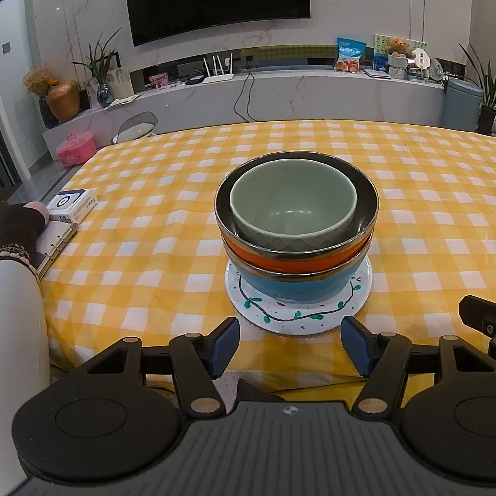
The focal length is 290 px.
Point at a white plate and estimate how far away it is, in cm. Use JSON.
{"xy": [266, 312], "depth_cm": 25.5}
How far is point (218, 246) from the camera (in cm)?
32.9
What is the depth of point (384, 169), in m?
0.441
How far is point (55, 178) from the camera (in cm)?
145.8
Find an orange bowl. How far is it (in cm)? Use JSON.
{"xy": [323, 264], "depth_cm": 19.3}
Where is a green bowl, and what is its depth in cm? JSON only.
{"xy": [287, 203], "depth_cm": 24.0}
